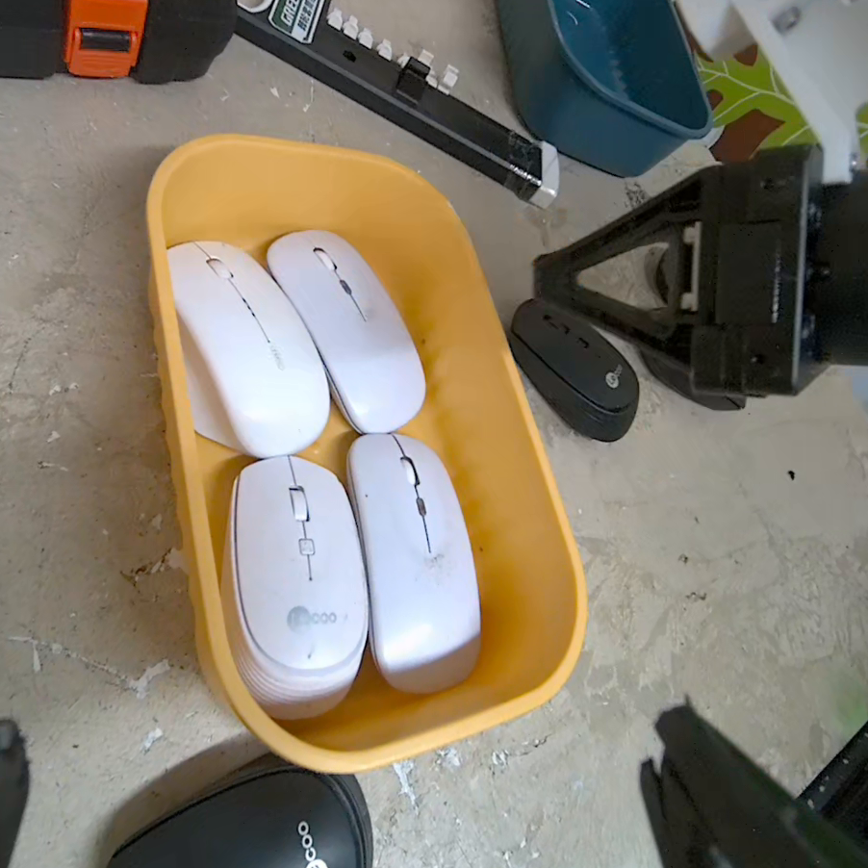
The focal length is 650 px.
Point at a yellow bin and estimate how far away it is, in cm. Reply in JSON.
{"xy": [235, 189], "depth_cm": 31.1}
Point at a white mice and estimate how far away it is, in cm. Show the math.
Location: (331, 285)
Endpoints: (303, 231), (403, 425)
Size in the image = √((403 - 303)² + (425 - 231)²) = 218 px
Physical size ≈ 10.8 cm
Distance from the camera = focal length · physical size / size in the image = 650 · 10.8 / 218 = 32.2 cm
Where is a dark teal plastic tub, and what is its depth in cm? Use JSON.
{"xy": [587, 8], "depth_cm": 63.7}
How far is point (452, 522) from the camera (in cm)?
30.3
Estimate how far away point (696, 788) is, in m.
0.086
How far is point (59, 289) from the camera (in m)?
0.296
